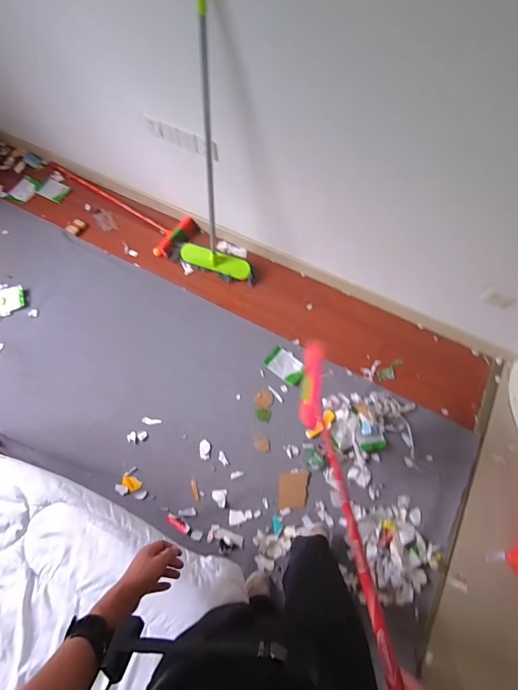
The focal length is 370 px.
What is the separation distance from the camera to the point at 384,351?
5.548ft

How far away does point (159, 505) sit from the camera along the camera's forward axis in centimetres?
144.4

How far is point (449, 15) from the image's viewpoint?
118.8 cm

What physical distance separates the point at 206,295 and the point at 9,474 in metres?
1.062

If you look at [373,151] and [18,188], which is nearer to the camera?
[373,151]

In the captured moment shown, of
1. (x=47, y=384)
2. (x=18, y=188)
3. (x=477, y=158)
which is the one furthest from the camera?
(x=18, y=188)

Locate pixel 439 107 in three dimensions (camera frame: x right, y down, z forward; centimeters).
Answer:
(64.5, -84.7, 133.3)

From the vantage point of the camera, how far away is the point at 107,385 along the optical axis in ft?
5.397

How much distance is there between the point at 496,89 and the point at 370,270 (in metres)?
0.763

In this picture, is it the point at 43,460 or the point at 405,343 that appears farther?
the point at 405,343

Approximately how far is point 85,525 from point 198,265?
3.898ft

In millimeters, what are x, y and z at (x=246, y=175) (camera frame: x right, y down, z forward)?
(-52, -722, 1588)

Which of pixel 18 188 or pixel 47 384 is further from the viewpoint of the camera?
pixel 18 188

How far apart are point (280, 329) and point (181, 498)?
2.829ft

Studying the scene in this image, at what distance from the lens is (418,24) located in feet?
4.016

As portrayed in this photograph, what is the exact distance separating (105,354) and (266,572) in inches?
44.30

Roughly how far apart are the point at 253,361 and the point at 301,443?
410 mm

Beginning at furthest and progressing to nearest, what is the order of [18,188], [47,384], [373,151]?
1. [18,188]
2. [47,384]
3. [373,151]

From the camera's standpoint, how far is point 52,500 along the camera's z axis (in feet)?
3.664

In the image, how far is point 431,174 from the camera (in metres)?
1.459

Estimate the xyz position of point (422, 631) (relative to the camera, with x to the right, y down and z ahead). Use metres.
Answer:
(0.544, 0.954, 1.242)

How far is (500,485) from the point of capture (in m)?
1.426

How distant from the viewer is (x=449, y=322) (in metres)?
1.649
